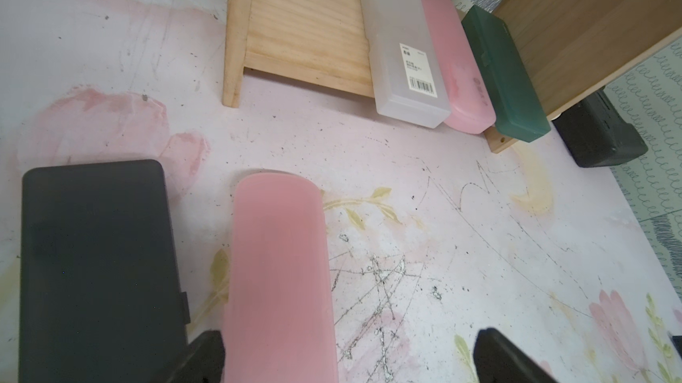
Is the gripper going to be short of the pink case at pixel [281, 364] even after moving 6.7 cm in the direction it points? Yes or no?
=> no
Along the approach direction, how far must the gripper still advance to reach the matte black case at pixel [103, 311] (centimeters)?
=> 4.1 cm
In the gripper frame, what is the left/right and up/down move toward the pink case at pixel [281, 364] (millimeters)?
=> left by 45 mm, then down by 88 mm
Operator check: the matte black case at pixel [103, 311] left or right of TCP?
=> left
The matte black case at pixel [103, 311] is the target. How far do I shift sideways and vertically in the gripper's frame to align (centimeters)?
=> left by 13.5 cm, then down by 3.3 cm
